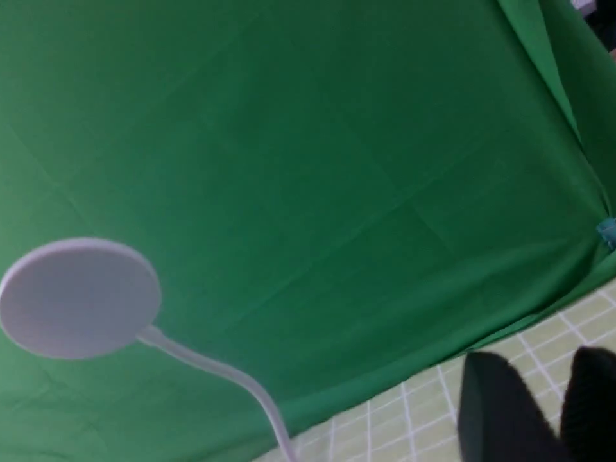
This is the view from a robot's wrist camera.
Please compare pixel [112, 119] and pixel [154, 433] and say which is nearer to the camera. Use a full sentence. Measured from the camera, the closer of pixel [112, 119] and pixel [154, 433] is pixel [112, 119].
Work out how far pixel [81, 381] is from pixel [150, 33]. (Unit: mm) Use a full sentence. distance from pixel [81, 381] to pixel [150, 33] is roughly 424 mm
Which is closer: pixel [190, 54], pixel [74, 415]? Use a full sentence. Between pixel [190, 54] and pixel [74, 415], the one closer to the camera is pixel [190, 54].
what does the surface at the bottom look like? pale cream tiles with lighter lines
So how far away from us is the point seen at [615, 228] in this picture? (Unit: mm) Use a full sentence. From the look of it, the point seen at [615, 228] is 636 mm from the camera.
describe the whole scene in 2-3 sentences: The view is tilted, with a large green cloth hanging behind a pale tiled surface. On the left, a whitish-lavender oval disc on a bent stem sticks up into view. Blurry dark gripper fingers are at the lower right, and a small blue item is partly visible at the right edge.
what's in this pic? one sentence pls A pale oval disc on a thin curved stem in front of a green cloth, with dark gripper fingers at the lower right.
